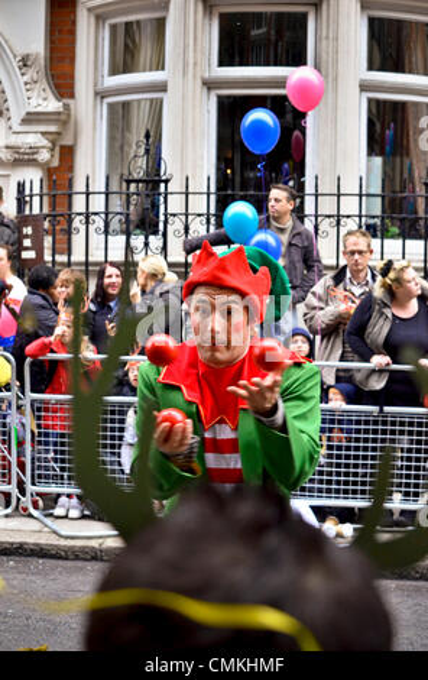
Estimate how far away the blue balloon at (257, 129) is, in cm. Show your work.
Edges: (260, 107), (260, 156)
Actual span ≈ 30.8 cm
Apparent span = 156 - 107 = 49 px
Focal length ≈ 2060 px
Depth = focal length · actual span / apparent span = 2060 · 30.8 / 49 = 1294.9 cm
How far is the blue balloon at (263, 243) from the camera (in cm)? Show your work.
Edges: (250, 239), (281, 257)
Actual span ≈ 22.3 cm
Apparent span = √((281 - 250)² + (257 - 239)²) = 36 px
Depth = focal length · actual span / apparent span = 2060 · 22.3 / 36 = 1276.1 cm
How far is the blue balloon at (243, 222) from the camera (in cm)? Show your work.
Edges: (240, 200), (240, 244)
Actual span ≈ 26.4 cm
Apparent span = 244 - 200 = 44 px
Depth = focal length · actual span / apparent span = 2060 · 26.4 / 44 = 1236.0 cm
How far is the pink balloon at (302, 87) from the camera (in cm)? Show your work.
Edges: (305, 66), (305, 114)
Actual span ≈ 33.1 cm
Apparent span = 114 - 66 = 48 px
Depth = focal length · actual span / apparent span = 2060 · 33.1 / 48 = 1420.5 cm
